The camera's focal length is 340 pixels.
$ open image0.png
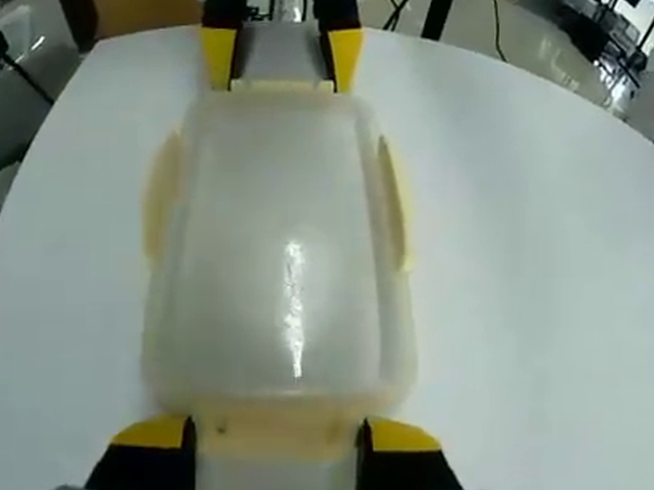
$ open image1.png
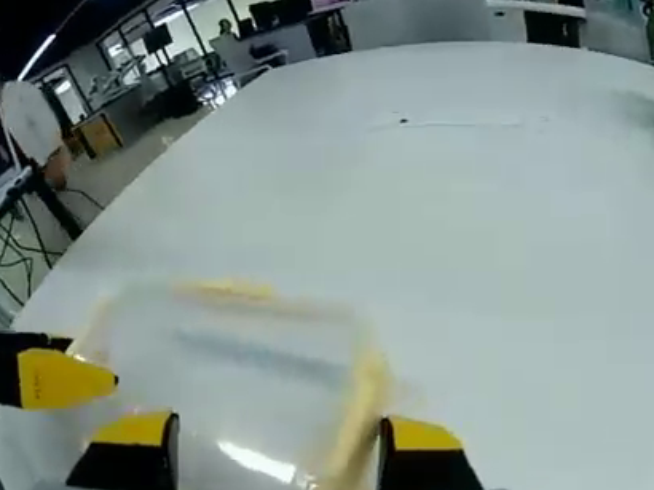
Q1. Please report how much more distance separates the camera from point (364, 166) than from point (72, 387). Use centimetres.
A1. 26.4 cm

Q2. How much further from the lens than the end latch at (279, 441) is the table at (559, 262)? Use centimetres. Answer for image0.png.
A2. 7.3 cm

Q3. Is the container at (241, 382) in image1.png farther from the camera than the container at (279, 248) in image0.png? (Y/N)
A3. Y

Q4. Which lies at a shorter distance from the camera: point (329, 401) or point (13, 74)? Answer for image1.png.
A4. Point (329, 401)

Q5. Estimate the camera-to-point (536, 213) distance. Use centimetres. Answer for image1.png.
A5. 25.2 cm

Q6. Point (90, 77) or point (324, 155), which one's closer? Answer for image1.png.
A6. Point (324, 155)

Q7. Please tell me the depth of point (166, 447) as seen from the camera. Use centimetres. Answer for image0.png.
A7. 7.8 cm

